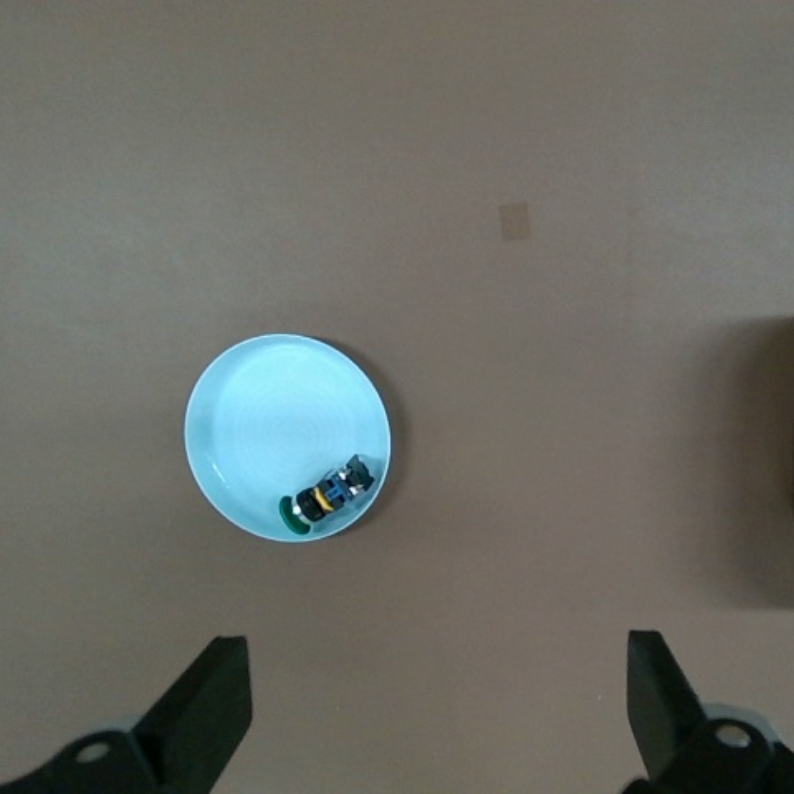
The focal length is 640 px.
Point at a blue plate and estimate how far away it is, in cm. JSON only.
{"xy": [282, 409], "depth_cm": 56.8}
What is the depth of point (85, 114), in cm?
54.6
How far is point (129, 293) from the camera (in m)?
0.566
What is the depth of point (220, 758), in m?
0.134
